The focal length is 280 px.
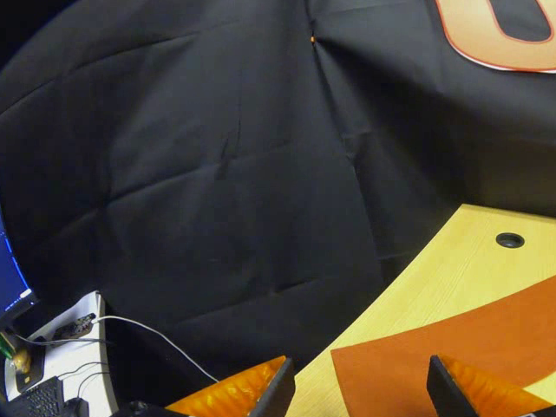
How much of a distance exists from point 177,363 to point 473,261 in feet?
2.438

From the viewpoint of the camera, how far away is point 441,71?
14.83 inches

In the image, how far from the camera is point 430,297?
10.83 inches

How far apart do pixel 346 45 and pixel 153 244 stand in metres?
0.608

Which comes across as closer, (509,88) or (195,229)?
(509,88)

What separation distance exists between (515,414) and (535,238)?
16.79 inches

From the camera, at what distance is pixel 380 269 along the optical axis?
2.092ft

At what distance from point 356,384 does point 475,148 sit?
0.491m

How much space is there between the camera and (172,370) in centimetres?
60.9

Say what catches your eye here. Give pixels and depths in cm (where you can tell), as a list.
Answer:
- outstretched sleeve (470, 346): 18.3 cm
- keyboard (40, 403)

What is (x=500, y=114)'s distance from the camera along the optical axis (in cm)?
33.4

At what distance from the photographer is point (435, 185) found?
54.4 centimetres

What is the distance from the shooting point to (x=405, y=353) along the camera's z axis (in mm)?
209

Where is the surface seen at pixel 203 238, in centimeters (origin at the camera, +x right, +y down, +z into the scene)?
(-16.0, 6.6, 57.3)

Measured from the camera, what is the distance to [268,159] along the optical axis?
22.12 inches

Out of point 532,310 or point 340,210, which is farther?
point 340,210

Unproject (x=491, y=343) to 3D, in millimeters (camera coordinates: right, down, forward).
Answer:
(194, 144, 174)

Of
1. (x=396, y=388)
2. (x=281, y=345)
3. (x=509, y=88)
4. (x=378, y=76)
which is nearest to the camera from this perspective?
(x=396, y=388)
